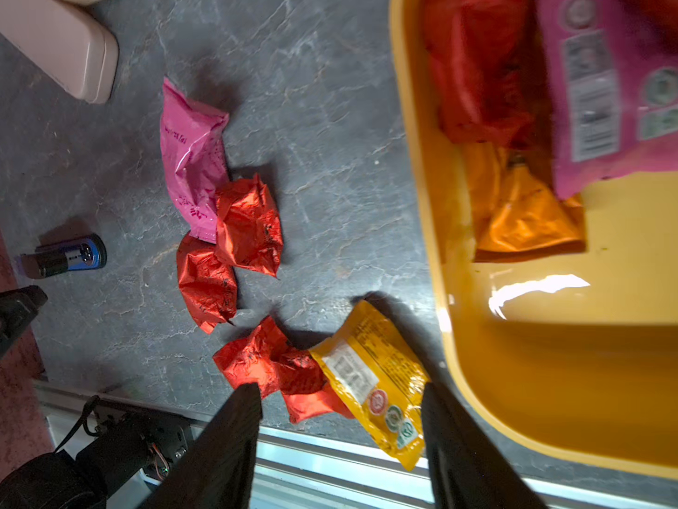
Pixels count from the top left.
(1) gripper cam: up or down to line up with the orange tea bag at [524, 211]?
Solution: up
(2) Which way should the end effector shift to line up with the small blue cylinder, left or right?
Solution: left
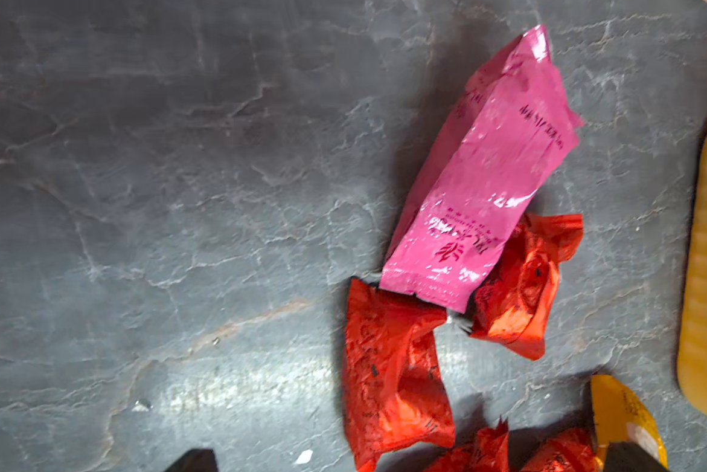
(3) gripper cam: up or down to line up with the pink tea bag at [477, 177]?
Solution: up
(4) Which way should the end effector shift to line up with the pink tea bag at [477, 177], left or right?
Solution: right
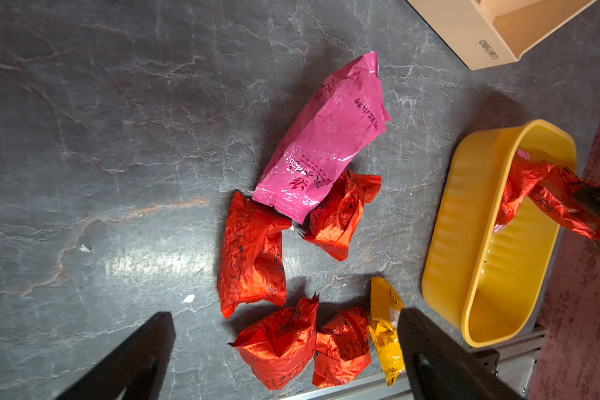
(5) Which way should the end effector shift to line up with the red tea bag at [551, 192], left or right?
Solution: right
